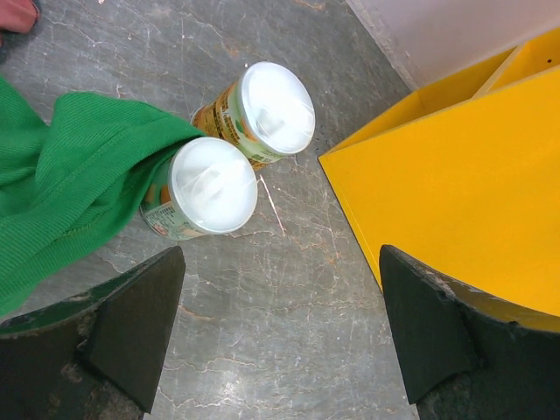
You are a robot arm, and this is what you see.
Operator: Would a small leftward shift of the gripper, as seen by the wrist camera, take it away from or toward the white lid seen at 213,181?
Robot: Toward.
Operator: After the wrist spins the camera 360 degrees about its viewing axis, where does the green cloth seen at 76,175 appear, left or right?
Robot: Left.
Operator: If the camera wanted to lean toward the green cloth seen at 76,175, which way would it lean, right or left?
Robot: Left.
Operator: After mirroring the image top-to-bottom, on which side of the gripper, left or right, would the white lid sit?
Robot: Left.
